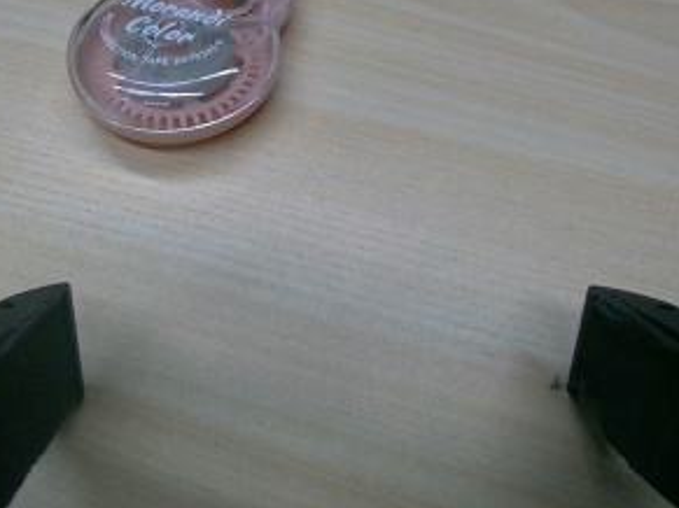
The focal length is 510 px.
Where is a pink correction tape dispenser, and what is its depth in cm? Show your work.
Pixel: (176, 47)
Edge pixels: (68, 66), (276, 66)
Apparent size = 276 − 68 = 208 px
Real size ≈ 5.0 cm
Distance = focal length × real size ÷ apparent size = 510 × 5.0 ÷ 208 = 12.3 cm
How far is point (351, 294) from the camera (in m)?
0.105
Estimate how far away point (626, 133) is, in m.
0.125
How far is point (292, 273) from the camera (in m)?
0.108
